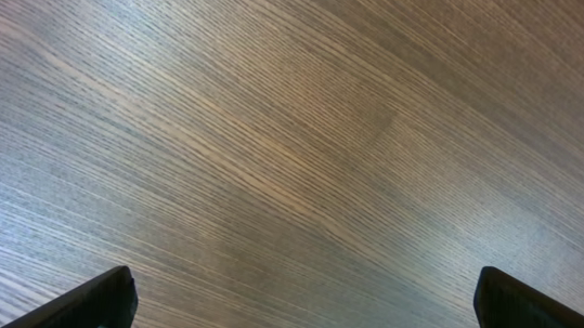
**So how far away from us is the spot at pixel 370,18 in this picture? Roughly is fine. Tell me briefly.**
The depth is 225 mm.

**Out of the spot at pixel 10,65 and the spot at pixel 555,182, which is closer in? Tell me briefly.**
The spot at pixel 10,65 is closest.

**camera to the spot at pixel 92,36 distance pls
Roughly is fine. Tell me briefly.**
I'd say 204 mm.

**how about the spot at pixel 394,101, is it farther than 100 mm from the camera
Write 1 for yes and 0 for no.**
1

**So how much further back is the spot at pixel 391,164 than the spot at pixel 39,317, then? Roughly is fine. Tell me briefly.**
My estimate is 181 mm.

